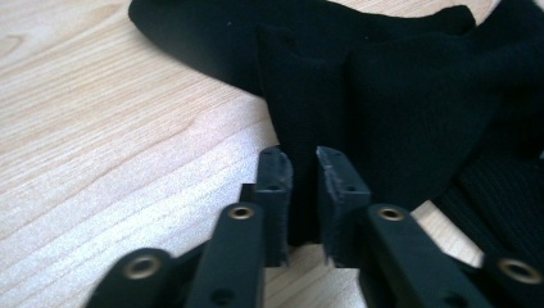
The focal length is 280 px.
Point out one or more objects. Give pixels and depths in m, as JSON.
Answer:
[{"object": "sock", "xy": [397, 82], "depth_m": 0.119}]

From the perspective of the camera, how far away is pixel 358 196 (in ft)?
0.23

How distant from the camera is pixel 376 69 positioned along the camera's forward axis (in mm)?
110

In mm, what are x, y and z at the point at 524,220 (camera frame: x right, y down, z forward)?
(84, 22, 92)

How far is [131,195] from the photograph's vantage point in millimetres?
108

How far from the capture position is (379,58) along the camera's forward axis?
0.12 meters

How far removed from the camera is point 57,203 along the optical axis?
105 mm

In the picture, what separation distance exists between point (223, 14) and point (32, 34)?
0.330 feet

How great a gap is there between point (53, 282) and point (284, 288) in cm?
7.8

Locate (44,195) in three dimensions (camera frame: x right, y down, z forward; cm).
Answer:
(-8.7, 1.6, 10.6)

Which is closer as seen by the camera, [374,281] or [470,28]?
[374,281]

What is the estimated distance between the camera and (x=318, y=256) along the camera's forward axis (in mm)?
99

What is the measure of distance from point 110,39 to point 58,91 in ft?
0.13

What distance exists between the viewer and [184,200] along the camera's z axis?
0.11 metres

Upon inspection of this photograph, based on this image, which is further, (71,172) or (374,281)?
(71,172)

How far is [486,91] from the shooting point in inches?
4.52

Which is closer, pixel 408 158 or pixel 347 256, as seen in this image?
pixel 347 256

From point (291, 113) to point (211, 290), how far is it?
6.8cm
